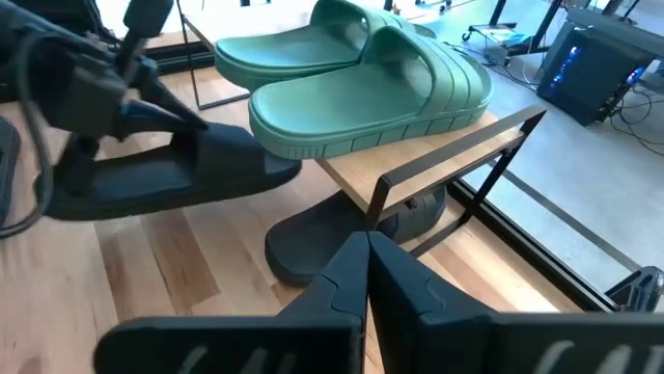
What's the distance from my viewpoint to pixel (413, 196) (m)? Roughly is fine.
~0.26 m
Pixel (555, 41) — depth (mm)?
~2696 mm
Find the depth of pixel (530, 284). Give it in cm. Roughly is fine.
~39 cm
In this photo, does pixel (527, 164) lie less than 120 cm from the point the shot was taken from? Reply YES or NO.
NO
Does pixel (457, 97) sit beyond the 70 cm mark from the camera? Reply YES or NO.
NO
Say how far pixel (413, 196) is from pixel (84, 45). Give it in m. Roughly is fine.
~0.27 m
